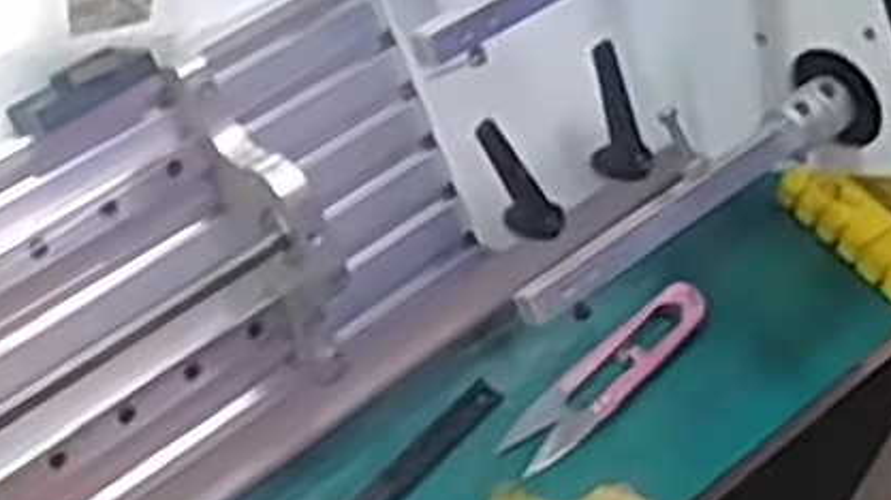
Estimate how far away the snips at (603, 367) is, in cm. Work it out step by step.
Opposite edges: (523, 471), (704, 295)
Physical size: about 9.4 cm
Size in pixels = sqrt((704 - 523)^2 + (471 - 295)^2) = 252 px
Focal length: about 1470 px
Distance = focal length * physical size / size in pixels = 1470 * 9.4 / 252 = 54.8 cm
